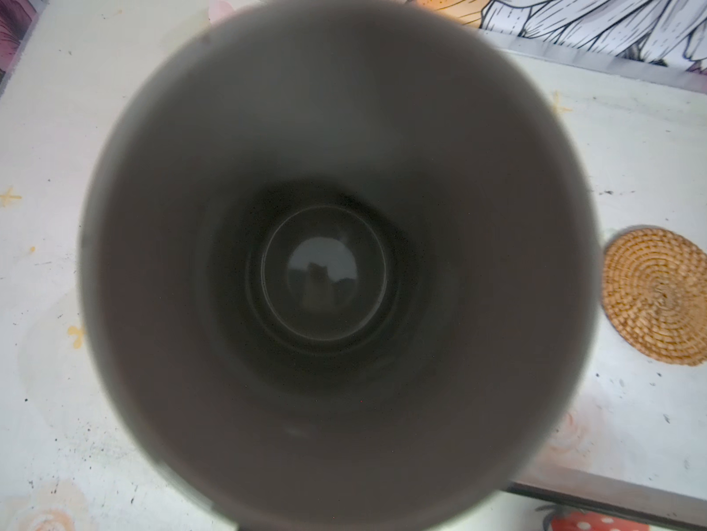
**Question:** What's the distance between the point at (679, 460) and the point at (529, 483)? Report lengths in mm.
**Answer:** 119 mm.

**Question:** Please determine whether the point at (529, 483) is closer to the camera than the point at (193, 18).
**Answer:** Yes.

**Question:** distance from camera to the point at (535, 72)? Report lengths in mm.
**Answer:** 316 mm.

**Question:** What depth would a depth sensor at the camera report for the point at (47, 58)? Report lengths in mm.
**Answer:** 260 mm.

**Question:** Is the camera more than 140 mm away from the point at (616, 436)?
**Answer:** Yes.

